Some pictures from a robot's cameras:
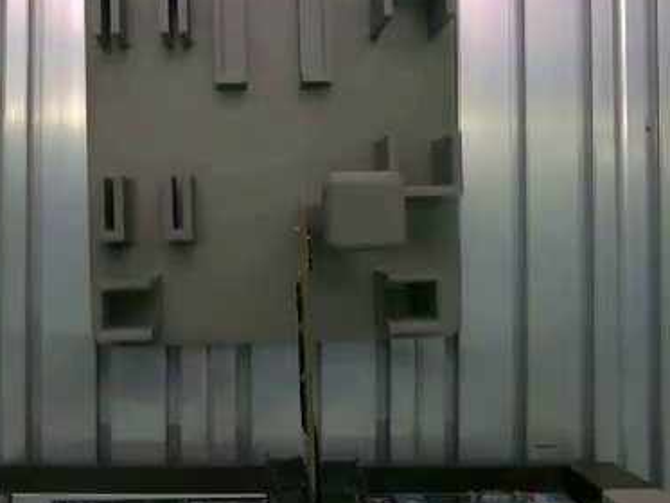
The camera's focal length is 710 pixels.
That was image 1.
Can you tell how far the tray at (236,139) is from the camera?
39.2 centimetres

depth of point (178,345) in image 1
39.3 centimetres

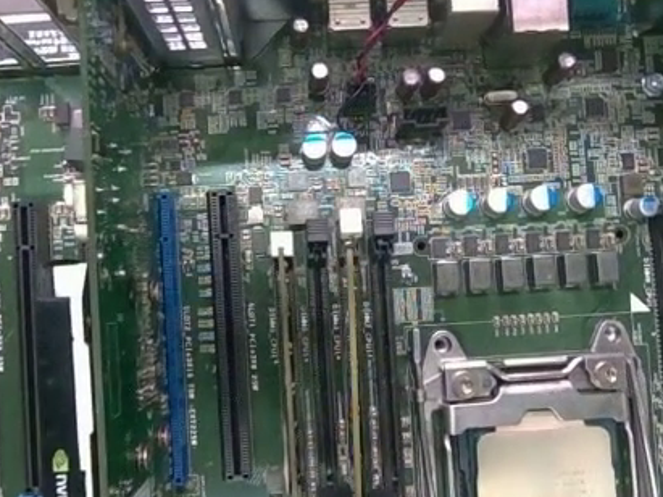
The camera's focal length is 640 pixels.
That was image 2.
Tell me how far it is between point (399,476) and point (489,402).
3.7 centimetres

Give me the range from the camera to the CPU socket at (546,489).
19.8 centimetres

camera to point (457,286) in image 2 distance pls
20.7 centimetres

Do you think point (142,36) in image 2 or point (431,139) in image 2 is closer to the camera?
Point (142,36) in image 2

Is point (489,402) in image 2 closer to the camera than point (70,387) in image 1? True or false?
True

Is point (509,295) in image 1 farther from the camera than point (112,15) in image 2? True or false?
True

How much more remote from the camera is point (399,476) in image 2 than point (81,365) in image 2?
6.8 centimetres

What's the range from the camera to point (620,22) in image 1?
42.7 centimetres

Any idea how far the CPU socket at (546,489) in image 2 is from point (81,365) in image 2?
14.6 centimetres

